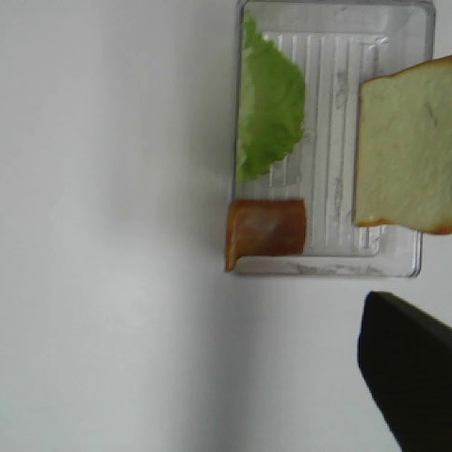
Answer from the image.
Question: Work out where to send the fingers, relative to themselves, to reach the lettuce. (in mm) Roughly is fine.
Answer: right by 78 mm, up by 33 mm and forward by 264 mm

